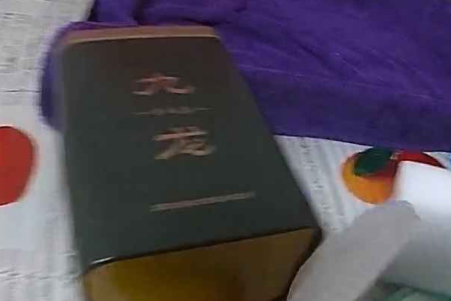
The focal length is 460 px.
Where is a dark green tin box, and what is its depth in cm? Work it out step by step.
Position in the image: (178, 167)
Endpoints: (66, 194), (285, 158)
Size in pixels = sqrt((285 - 66)**2 + (194 - 158)**2) = 222 px
True size ~ 7.4 cm
Depth = focal length * true size / size in pixels = 460 * 7.4 / 222 = 15.3 cm
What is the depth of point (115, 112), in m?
0.154
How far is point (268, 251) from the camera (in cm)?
14.8
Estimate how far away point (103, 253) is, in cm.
12.1
